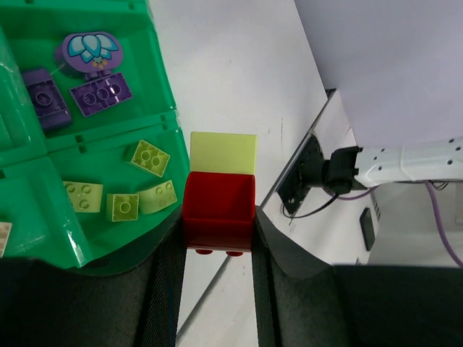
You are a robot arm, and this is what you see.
Prompt: Which should you avoid if you want the smaller object, the yellow lego at (222, 153) or the purple brick at (94, 97)?
Response: the purple brick

Prompt: When sorting by increasing size, is it an error if the yellow lego at (222, 153) comes earlier than the purple brick at (94, 97)?
Response: no

Prompt: A graduated filter darkens the photo progressively toward its top edge. Which of the yellow lego at (222, 153) or the purple brick at (94, 97) gets darkened more?
Response: the purple brick

Prompt: Leaving out the nearer of the yellow lego at (222, 153) and the purple brick at (94, 97) to the camera, is the purple brick at (94, 97) the one left?
Response: yes

Prompt: To bring the camera into contact with one of the purple brick at (94, 97) or the yellow lego at (222, 153), which needs more travel?
Response: the purple brick

Prompt: With the camera turning rightward, would whatever is at the centre of the current view leave the shot later or earlier than the purple brick at (94, 97)?
Response: later

